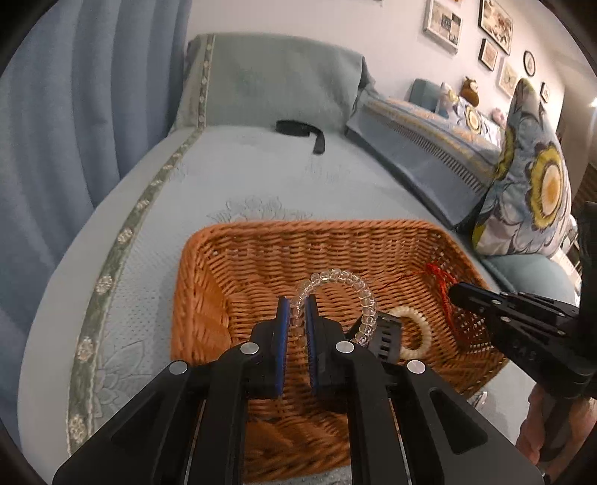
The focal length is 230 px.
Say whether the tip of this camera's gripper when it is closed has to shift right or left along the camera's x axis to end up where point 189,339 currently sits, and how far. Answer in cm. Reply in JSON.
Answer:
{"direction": "left", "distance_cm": 6.5}

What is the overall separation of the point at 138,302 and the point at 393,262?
28.6 cm

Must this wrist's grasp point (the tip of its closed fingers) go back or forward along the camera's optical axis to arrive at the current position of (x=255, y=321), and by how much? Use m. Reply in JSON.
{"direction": "forward", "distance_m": 0.059}

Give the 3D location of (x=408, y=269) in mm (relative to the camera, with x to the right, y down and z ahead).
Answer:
(139, 29, 266)

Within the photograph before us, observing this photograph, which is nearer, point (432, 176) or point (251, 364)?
point (251, 364)

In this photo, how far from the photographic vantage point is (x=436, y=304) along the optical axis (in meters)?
0.229

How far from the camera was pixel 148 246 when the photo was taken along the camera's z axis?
248mm

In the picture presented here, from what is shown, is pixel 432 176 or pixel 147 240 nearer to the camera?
pixel 147 240

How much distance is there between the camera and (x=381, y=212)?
0.400 m

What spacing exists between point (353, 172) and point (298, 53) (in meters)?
0.675

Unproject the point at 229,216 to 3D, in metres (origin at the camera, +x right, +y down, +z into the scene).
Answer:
(-0.097, -0.043, 0.313)

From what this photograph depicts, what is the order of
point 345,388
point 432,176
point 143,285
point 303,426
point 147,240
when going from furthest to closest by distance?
point 432,176
point 147,240
point 143,285
point 303,426
point 345,388

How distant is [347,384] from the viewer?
0.066 m

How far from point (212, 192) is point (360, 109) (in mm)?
822

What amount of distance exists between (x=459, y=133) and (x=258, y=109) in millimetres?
747

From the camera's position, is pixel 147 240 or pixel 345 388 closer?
pixel 345 388

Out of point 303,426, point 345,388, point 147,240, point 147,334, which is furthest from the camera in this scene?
point 147,240

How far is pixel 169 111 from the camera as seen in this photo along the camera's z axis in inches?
29.88

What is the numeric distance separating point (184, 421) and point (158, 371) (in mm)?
138

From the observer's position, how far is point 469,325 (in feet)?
0.600

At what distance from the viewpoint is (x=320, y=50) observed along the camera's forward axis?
72.6 centimetres

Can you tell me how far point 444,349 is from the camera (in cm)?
18.4

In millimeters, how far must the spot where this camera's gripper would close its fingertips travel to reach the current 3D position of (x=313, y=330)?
37

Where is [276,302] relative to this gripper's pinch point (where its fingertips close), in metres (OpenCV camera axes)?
(-0.019, 0.017, 0.076)

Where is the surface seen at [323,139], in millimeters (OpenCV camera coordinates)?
(90, -384, 756)

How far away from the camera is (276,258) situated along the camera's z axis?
0.711 feet

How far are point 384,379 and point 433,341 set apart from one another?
0.589 ft
